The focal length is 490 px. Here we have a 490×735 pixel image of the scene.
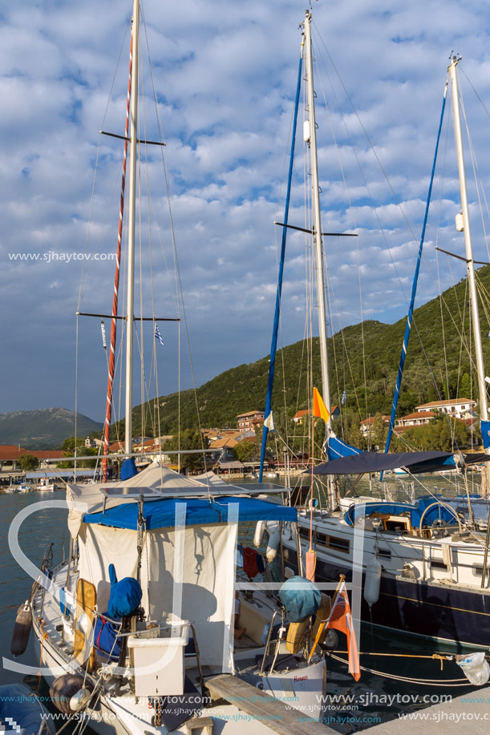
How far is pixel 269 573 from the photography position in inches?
423

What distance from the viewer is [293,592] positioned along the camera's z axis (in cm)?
624

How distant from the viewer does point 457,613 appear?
10312 mm

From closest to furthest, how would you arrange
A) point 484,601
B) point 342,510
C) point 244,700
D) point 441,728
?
point 441,728, point 244,700, point 484,601, point 342,510

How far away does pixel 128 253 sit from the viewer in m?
13.2

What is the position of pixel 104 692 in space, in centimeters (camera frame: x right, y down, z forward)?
(-177, 410, 618)

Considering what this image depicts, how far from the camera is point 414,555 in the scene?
11.2m

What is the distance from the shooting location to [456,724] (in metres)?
2.95

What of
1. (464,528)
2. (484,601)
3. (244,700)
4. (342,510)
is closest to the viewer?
(244,700)

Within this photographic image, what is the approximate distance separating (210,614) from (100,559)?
6.76ft

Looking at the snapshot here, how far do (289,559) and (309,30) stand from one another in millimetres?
18692

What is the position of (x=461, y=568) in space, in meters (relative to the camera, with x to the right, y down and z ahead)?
(4.63, 4.30, 10.46)

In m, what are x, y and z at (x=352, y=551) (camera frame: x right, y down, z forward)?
(2.68, 4.60, 12.21)

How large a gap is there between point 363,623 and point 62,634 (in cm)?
720

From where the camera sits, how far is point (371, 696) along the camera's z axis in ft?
29.7

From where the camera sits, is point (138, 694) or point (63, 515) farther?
point (63, 515)

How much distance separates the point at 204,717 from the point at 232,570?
1797 millimetres

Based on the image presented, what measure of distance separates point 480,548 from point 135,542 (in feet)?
24.3

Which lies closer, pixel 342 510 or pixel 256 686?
pixel 256 686

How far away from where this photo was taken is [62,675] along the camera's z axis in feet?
23.2

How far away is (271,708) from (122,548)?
330 cm

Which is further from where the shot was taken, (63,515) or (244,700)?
(63,515)

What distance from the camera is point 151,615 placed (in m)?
6.48
